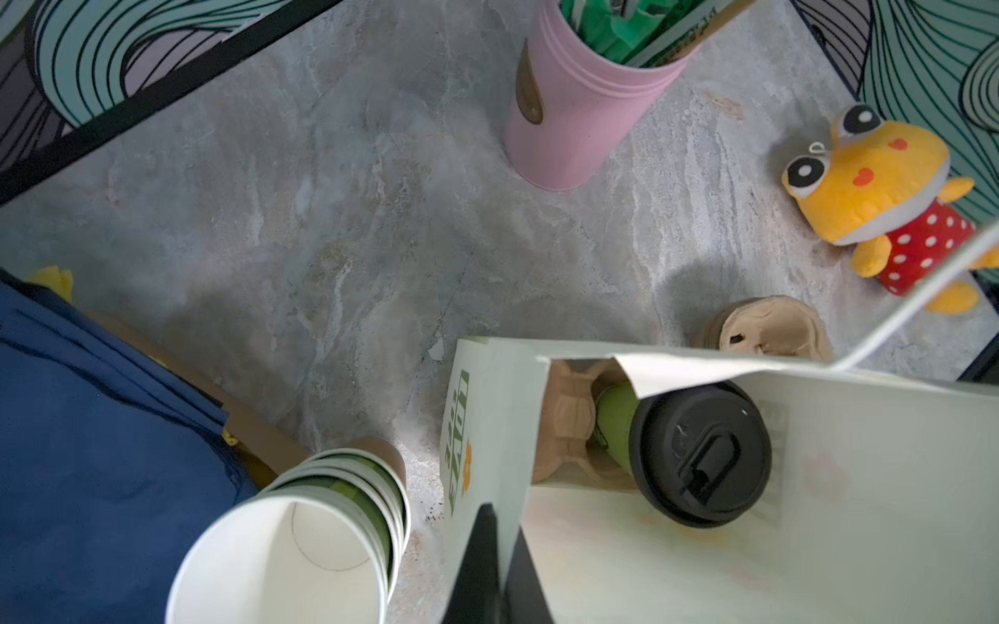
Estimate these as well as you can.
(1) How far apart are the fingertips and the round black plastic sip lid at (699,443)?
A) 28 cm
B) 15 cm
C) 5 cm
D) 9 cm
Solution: B) 15 cm
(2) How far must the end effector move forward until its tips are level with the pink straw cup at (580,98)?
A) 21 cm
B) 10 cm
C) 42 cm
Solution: A) 21 cm
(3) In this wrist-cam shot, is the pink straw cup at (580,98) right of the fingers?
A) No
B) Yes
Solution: B) Yes
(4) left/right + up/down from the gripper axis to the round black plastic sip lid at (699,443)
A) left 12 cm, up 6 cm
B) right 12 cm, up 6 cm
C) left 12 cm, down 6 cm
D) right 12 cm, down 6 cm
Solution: D) right 12 cm, down 6 cm
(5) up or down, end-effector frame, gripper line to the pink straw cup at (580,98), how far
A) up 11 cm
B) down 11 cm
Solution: A) up 11 cm
